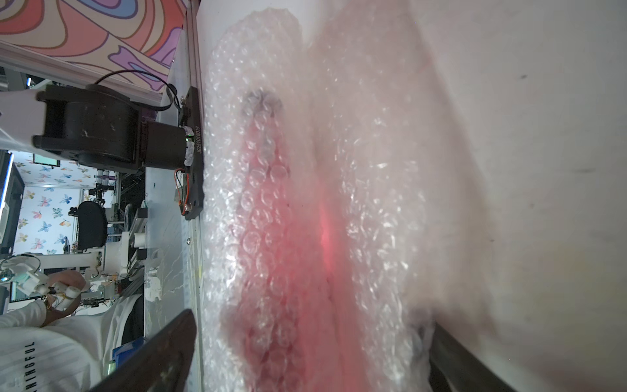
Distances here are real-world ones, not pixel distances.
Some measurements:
| dist the spot at pixel (529, 206) to the spot at pixel (45, 362) | 1190 mm |
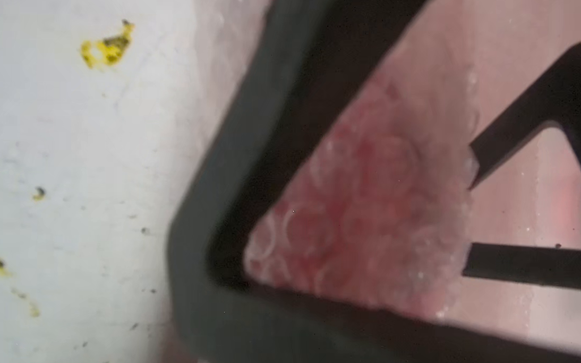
| dist the spot at pixel (67, 229) to the spot at pixel (112, 90) | 32 mm |
